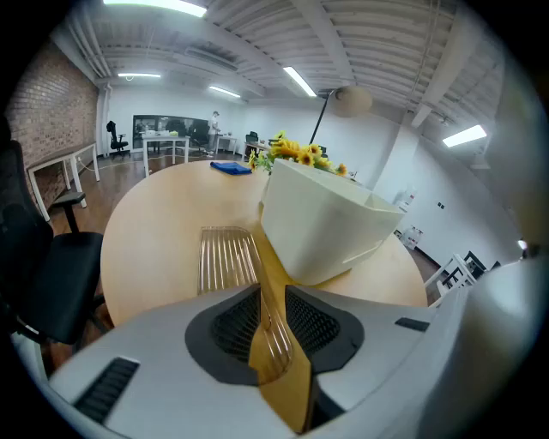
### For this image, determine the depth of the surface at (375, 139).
About 266.1 centimeters.

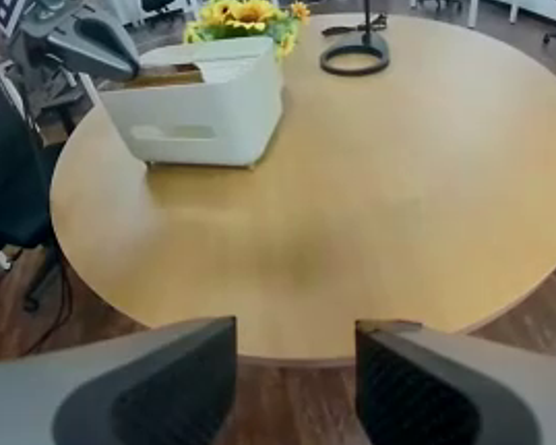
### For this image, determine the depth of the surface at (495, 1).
About 275.2 centimeters.

